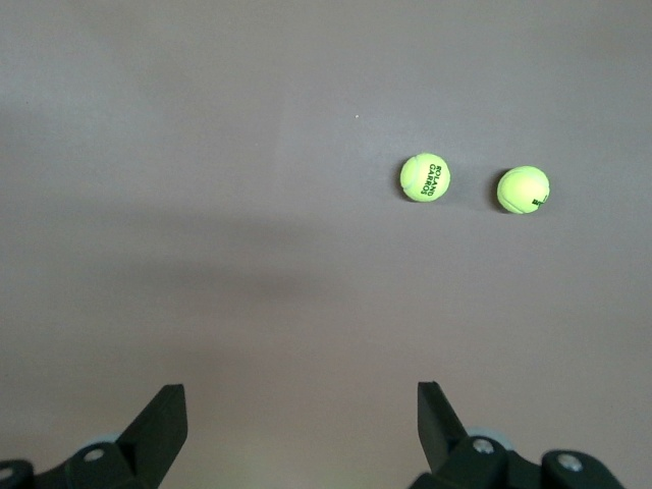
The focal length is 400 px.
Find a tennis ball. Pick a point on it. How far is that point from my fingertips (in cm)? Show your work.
Where the fingertips would meet: at (302, 389), depth ≈ 16.4 cm
Tennis ball: at (424, 173), depth ≈ 54.0 cm
Ahead = object depth − fingertip depth = 54.0 − 16.4 = 37.6 cm
Right of the fingertips ≈ 14.2 cm
Down from the fingertips ≈ -15.9 cm
Total distance = √(ahead² + right² + down²) = √(37.6² + 14.2² + (-15.9)²) = 43.2 cm
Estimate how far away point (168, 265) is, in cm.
62.3
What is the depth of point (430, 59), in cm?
56.9
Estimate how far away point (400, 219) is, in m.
0.606
